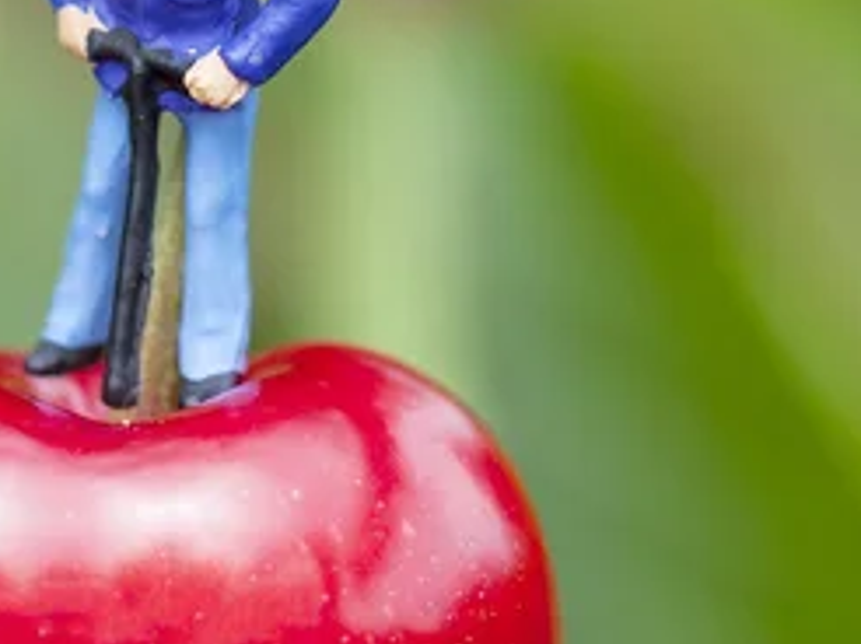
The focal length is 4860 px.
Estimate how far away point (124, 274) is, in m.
0.15
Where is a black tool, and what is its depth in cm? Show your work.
Location: (138, 201)
Opposite edges: (124, 407), (134, 33)
Size in the image = √((134 − 124)² + (407 − 33)²) = 374 px
Real size ≈ 1.1 cm
Depth = focal length × real size ÷ size in the image = 4860 × 1.1 ÷ 374 = 14.3 cm
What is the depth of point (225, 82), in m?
0.14
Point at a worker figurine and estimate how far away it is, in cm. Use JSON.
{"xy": [190, 5], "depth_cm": 14.5}
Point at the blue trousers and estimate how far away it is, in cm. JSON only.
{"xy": [204, 239], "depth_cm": 14.7}
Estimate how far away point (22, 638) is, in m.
0.14
